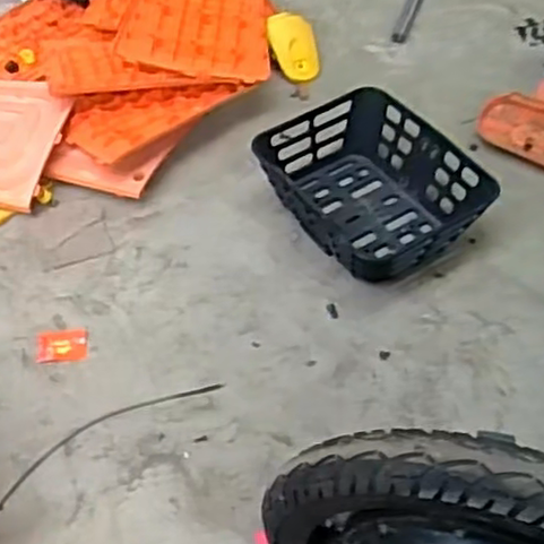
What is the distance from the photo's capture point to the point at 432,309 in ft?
3.621

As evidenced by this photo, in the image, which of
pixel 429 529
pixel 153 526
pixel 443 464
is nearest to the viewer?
pixel 443 464

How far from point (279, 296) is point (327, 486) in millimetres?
514

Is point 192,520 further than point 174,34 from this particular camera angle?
No

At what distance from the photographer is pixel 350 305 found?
1110mm

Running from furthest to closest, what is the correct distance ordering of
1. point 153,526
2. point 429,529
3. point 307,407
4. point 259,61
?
point 259,61
point 307,407
point 153,526
point 429,529

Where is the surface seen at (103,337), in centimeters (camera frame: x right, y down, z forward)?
(-24.4, 9.5, 107.8)

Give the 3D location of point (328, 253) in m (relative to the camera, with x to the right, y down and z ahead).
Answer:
(0.083, -0.026, 1.145)

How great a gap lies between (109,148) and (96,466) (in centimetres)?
51.2

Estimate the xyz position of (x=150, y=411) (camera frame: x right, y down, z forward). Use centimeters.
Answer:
(-16.6, 19.1, 102.1)

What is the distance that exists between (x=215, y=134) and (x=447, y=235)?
0.429m

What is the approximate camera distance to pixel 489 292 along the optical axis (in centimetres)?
111.2

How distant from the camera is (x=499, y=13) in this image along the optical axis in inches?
56.39

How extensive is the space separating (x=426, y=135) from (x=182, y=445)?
0.591 meters

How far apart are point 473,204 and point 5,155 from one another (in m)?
0.740

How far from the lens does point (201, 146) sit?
1283mm

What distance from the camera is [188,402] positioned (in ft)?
3.382

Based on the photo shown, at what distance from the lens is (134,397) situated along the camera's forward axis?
3.369ft

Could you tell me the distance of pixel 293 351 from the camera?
1.070 m

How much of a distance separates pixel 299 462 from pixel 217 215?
622mm

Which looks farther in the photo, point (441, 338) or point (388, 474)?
point (441, 338)

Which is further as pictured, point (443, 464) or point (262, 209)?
point (262, 209)

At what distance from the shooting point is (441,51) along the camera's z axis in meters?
1.384
